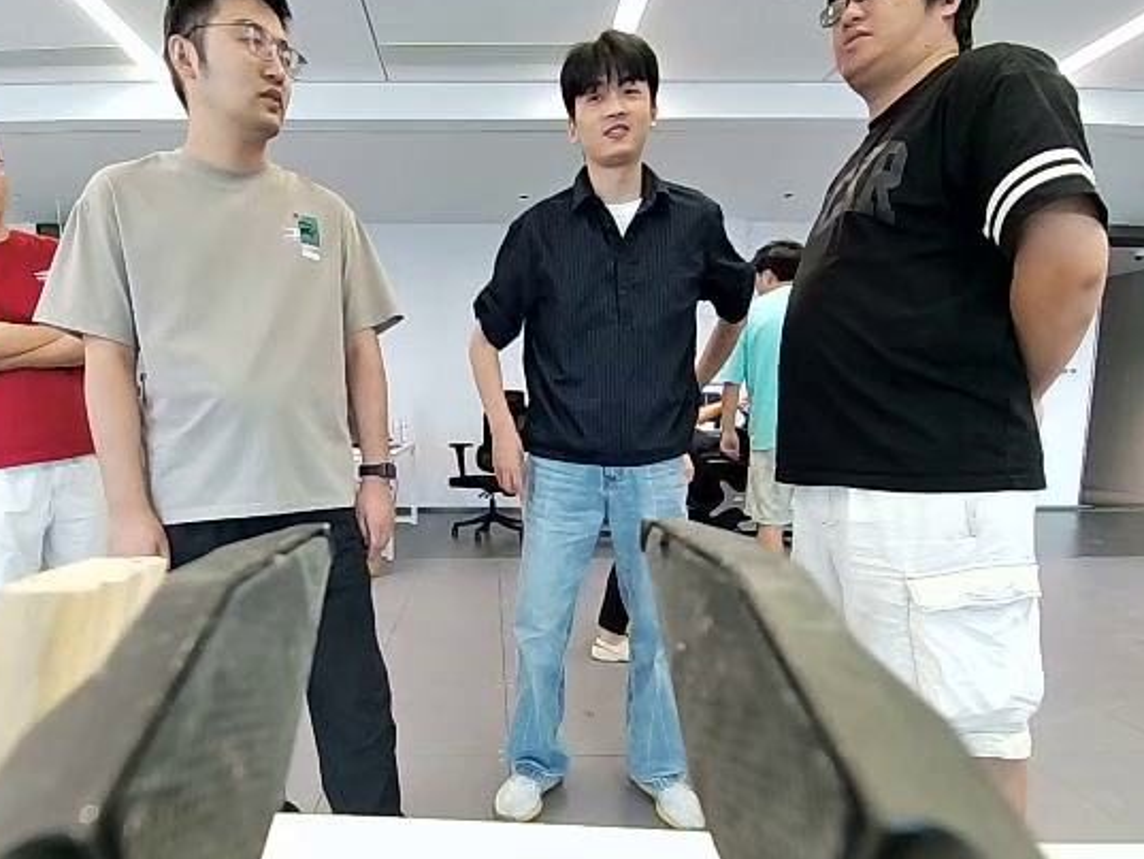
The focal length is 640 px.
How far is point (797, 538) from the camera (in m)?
1.032
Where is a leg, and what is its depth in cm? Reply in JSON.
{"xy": [565, 506], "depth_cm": 141.8}
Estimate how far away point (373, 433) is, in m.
1.147
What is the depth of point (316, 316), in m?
1.041
